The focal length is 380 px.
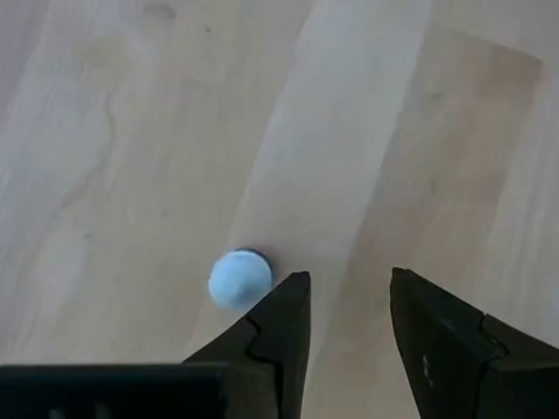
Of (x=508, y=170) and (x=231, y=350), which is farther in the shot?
(x=508, y=170)

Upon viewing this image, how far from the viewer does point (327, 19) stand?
143mm

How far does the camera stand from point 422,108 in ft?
0.46

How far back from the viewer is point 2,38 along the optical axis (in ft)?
0.49

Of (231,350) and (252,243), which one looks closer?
(231,350)

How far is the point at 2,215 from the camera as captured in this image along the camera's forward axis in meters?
0.15

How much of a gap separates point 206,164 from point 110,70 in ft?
0.17

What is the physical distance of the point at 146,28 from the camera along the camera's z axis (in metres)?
0.15

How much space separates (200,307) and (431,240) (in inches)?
3.48

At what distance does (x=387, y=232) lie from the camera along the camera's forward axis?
5.40 inches

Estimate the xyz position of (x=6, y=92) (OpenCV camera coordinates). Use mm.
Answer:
(-101, -44, 149)

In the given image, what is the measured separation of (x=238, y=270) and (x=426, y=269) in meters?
0.07

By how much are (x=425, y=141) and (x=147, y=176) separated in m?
0.10

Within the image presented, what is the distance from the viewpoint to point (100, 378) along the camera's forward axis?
0.119ft

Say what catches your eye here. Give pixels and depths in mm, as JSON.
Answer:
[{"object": "white bottle cap", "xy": [239, 279], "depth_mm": 129}]

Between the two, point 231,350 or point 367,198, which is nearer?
point 231,350

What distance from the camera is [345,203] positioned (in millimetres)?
139

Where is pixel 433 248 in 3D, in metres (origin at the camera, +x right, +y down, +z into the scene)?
(0.058, 0.015, 0.136)
